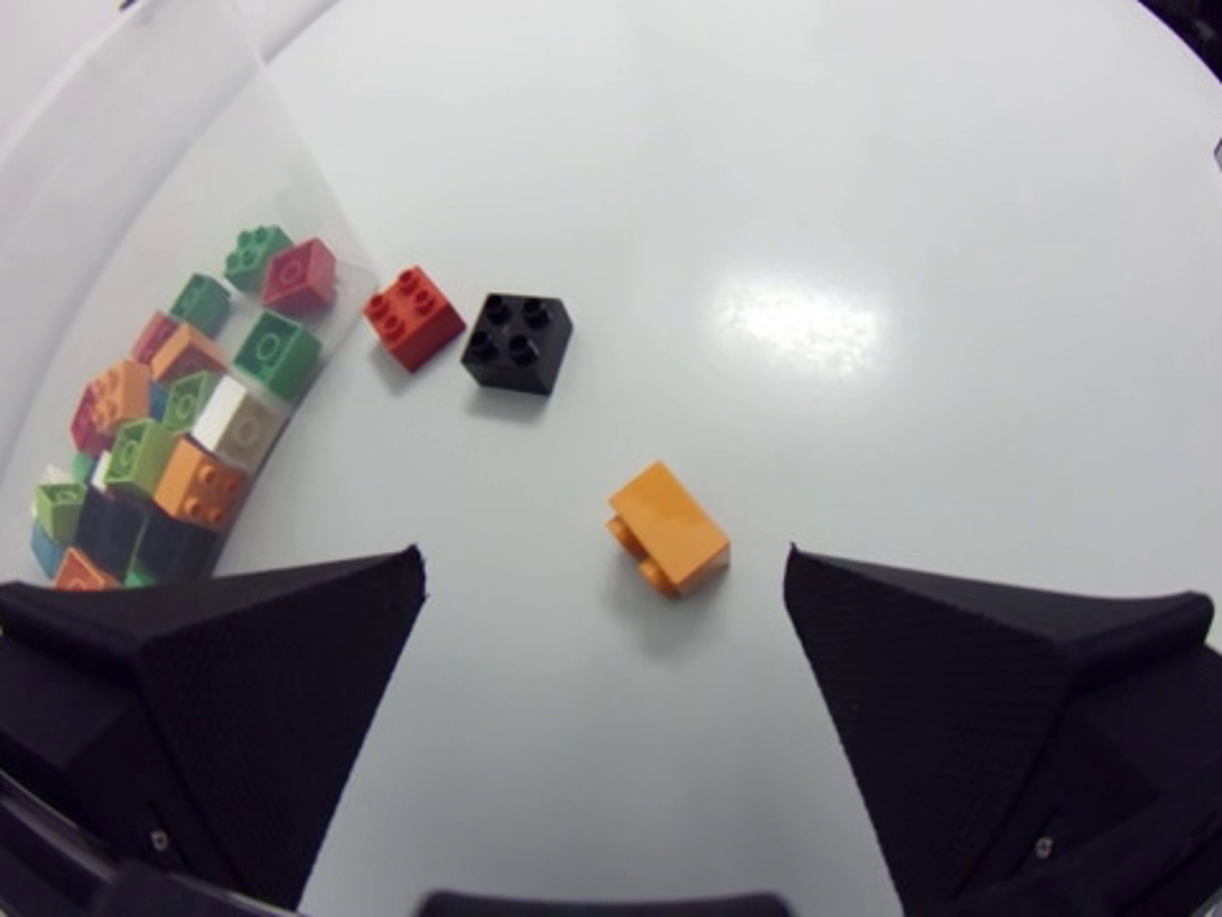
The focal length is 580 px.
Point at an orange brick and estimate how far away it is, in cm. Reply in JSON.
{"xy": [668, 528], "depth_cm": 15.4}
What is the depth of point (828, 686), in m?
0.088
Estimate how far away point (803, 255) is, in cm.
21.8
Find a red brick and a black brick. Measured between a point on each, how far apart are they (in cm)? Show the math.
Red brick: at (411, 312), depth ≈ 22.4 cm
Black brick: at (518, 340), depth ≈ 20.5 cm
Gap across the image ≈ 5.0 cm
Depth gap = 22.4 − 20.5 = 1.9 cm
Distance = √(gap across the image² + depth gap²) = √(5.0² + 1.9²) = 5.3 cm
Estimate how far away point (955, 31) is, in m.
0.270
